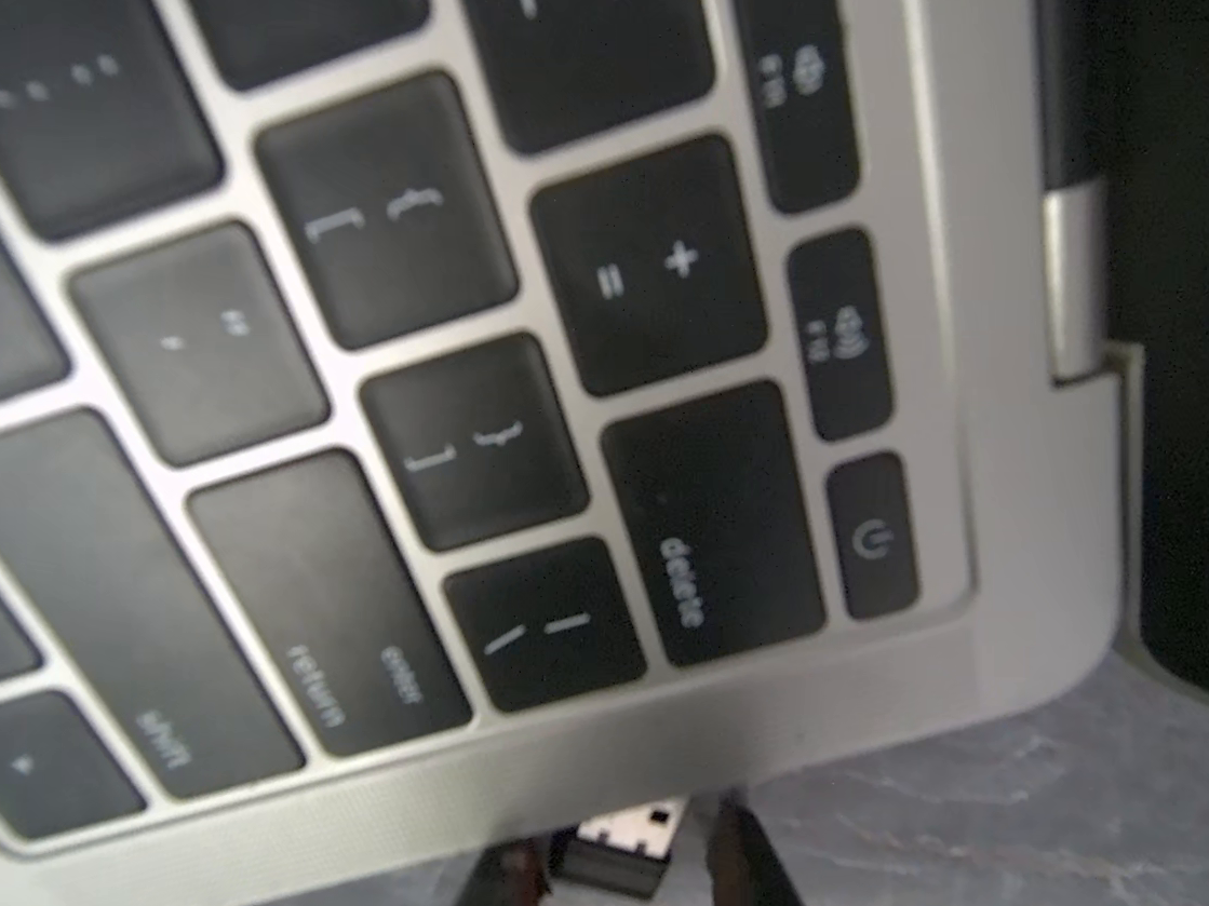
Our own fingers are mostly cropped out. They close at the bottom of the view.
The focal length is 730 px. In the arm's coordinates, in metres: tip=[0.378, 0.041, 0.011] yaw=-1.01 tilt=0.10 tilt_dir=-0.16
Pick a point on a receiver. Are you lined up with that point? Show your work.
Receiver: pixel (617, 853)
Where the gripper would land: (624, 860)
Error right in the picture ~ 0.000 m
Error up in the picture ~ 0.004 m
Picture right, in the arm's axes = (cos(yaw), sin(yaw)) = (cos(-1.01), sin(-1.01)) = (0.532, -0.847)
Picture up, in the arm's axes = (-sin(yaw), cos(yaw)) = (0.847, 0.532)
Move = error right * picture right + error up * picture up = 0.000 * (0.532, -0.847) + 0.004 * (0.847, 0.532) = (0.003, 0.002) m
New position = tip + move = (0.378, 0.041) + (0.003, 0.002) = (0.381, 0.043) m
Distance to move = sqrt(0.003**2 + 0.002**2) = 0.004 m
Lined up (within 0.02 m)? 0.004 < 0.02, so yes
